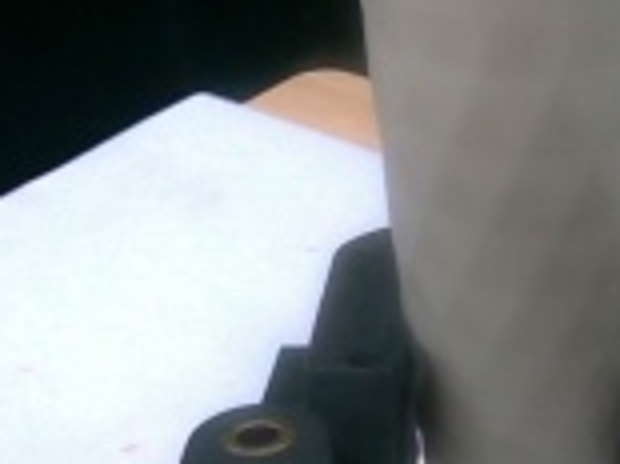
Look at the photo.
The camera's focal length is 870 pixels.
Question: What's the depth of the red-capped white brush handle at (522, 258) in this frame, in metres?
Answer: About 0.070 metres

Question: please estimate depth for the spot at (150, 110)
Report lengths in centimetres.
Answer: About 141.7 centimetres

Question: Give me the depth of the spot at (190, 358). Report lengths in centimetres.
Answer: About 34.5 centimetres

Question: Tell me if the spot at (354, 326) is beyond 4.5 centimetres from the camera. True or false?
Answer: True

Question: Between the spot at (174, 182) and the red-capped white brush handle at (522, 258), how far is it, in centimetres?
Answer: About 40.3 centimetres

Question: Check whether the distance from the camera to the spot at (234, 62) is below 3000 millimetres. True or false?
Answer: True

